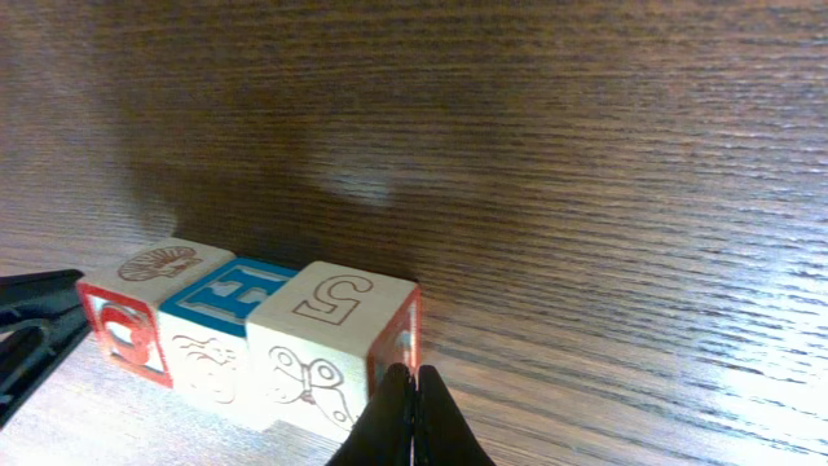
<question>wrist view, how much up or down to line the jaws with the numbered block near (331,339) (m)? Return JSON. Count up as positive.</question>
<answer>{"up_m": 0.014}</answer>
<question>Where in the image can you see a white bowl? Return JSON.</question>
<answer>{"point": null}</answer>
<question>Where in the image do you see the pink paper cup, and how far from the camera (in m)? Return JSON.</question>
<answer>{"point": null, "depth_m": null}</answer>
